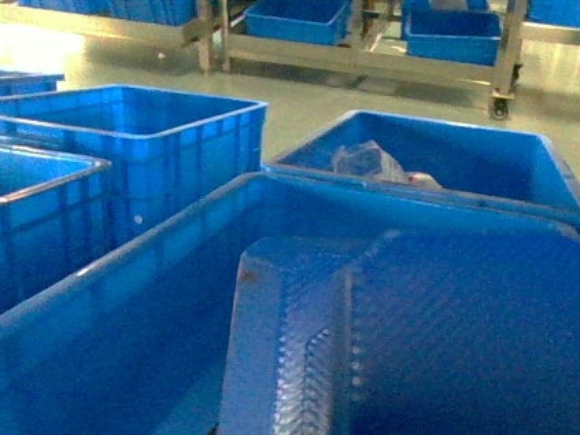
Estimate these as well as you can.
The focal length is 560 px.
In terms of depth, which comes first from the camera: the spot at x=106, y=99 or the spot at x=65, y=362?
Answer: the spot at x=65, y=362
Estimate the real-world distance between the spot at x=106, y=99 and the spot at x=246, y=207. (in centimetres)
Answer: roughly 66.5cm
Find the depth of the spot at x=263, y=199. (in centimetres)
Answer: roughly 59.0cm
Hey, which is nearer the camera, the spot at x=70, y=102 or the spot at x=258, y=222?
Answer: the spot at x=258, y=222
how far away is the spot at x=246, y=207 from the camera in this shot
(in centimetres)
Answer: roughly 55.9cm
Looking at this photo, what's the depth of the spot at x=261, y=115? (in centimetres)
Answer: roughly 105.7cm
